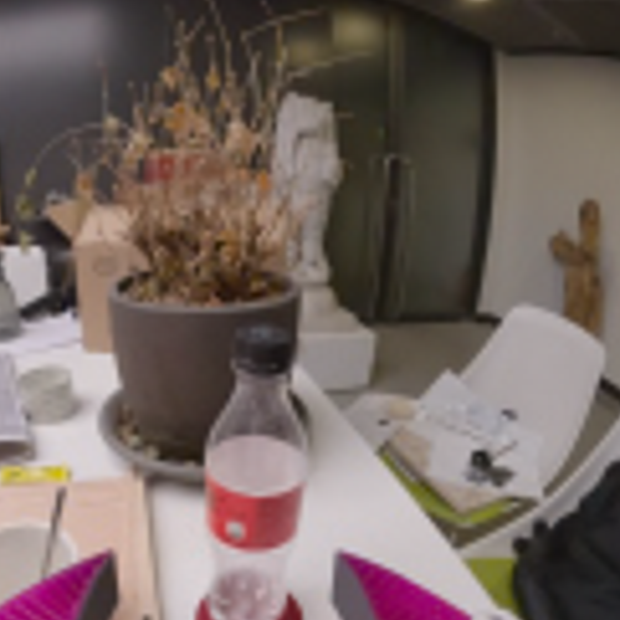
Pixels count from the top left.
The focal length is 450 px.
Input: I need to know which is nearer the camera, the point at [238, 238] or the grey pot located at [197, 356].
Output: the grey pot located at [197, 356]
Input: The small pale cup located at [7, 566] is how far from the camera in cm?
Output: 24.2 centimetres
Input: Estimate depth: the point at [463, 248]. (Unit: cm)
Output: 368.8 centimetres
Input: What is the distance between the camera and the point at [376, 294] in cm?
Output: 342.7 centimetres
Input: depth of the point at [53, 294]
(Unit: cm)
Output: 146.1 centimetres
